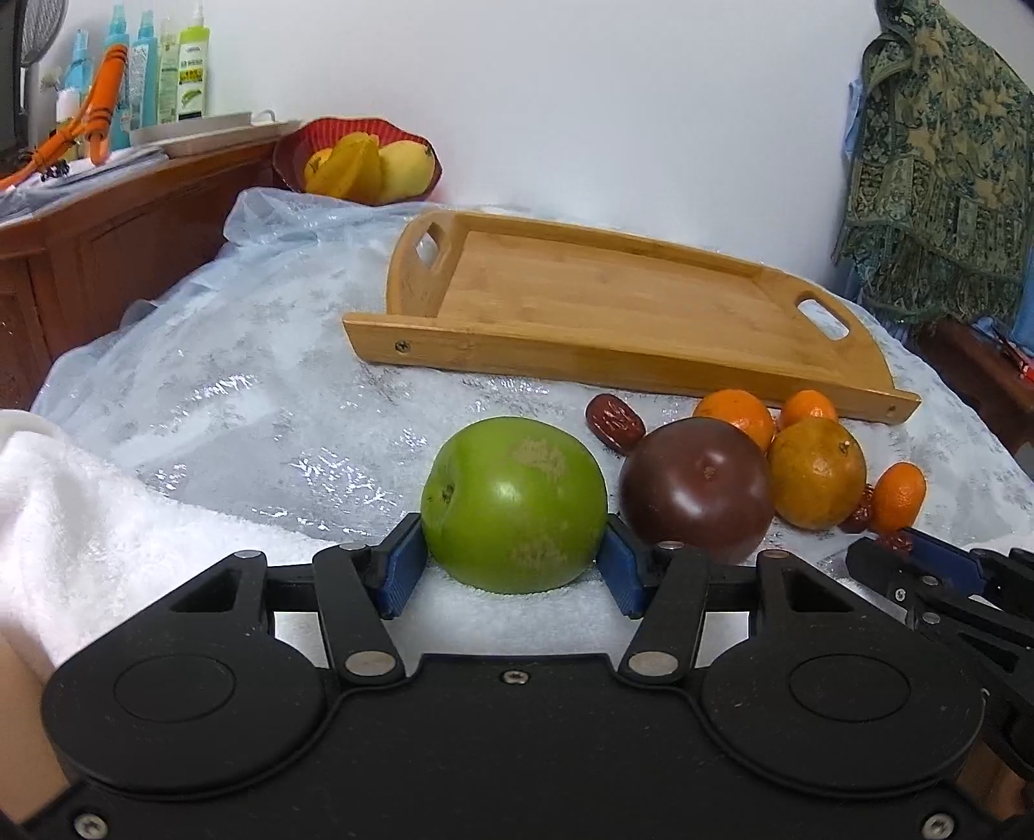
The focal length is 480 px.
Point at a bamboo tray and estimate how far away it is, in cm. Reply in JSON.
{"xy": [582, 304], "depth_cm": 32.7}
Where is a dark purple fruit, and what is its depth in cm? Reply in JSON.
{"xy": [698, 488], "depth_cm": 16.0}
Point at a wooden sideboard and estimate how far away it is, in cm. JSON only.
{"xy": [130, 233], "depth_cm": 28.8}
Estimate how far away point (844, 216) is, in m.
0.652
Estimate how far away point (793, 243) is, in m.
0.732
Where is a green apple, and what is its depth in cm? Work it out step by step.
Location: (514, 504)
Endpoints: (427, 479), (602, 535)
Size in pixels = √((602 - 427)² + (535 - 479)²) = 184 px
Physical size ≈ 5.5 cm
Depth = focal length × physical size / size in pixels = 480 × 5.5 / 184 = 14.3 cm
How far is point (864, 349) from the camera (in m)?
0.302
